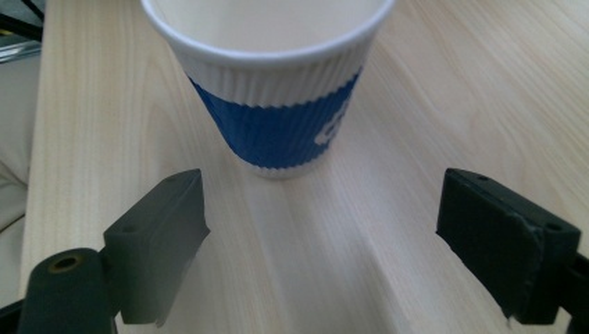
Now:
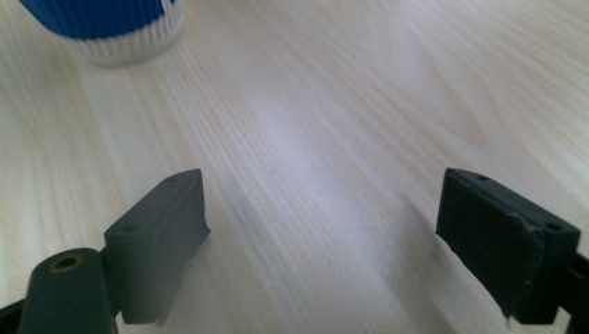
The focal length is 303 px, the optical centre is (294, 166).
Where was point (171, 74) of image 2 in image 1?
[320, 195]
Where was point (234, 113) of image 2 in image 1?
[375, 249]
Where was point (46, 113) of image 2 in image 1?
[216, 217]
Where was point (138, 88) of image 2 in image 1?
[291, 205]
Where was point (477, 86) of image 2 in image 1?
out of view
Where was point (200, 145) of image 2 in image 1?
[345, 278]
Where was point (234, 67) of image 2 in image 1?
[375, 198]
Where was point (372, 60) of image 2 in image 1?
hidden
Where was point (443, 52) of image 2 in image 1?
[585, 216]
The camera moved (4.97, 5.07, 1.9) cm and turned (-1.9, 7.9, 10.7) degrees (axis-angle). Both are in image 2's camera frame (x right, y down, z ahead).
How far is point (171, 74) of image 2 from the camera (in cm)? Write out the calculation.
Match in image 1: (320, 195)
Lens distortion: small
With the camera's turn undone = (320, 195) rotated by (1.9, -7.9, -10.7) degrees = (282, 183)
Parallax in x = 282 − 171 = 111 px
Pixels from centre = 282 − 294 = -12 px
Depth = (focal length × move right − pixels from centre × move ahead) / parallax = (303 × 4.97 − (-12) × 1.9) / 111 = (1505.91 − (-22.8)) / 111 = 1528.71 / 111 = 13.8 cm
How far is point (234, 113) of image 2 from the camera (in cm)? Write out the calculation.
Match in image 1: (375, 249)
Lens distortion: small
With the camera's turn undone = (375, 249) rotated by (1.9, -7.9, -10.7) degrees = (344, 224)
Parallax in y = 224 − 113 = 111 px
Pixels from centre = 224 − 166 = 58 px
Depth = (focal length × move down − pixels from centre × move ahead) / parallax = (303 × 5.07 − 58 × 1.9) / 111 = (1536.21 − 110.2) / 111 = 1426.01 / 111 = 12.8 cm
